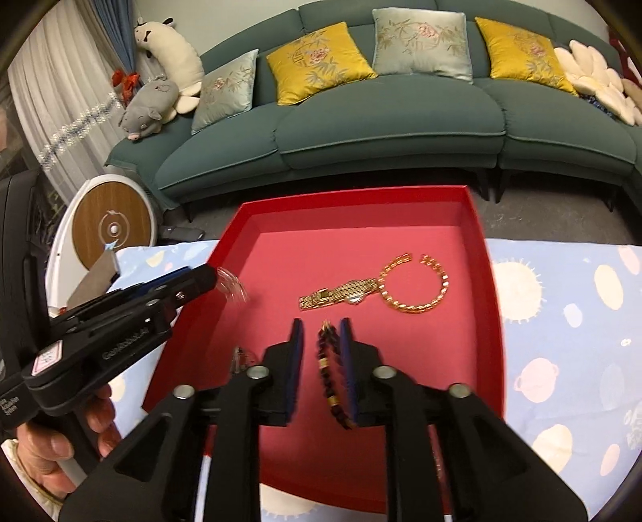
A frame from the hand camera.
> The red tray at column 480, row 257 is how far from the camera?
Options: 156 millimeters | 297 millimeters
156 millimeters
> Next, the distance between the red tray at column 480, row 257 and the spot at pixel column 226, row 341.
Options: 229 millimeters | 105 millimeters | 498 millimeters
229 millimeters
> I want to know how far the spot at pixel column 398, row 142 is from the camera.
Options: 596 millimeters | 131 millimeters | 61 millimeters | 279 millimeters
596 millimeters
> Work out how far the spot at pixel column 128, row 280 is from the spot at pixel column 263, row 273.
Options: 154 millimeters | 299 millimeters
299 millimeters
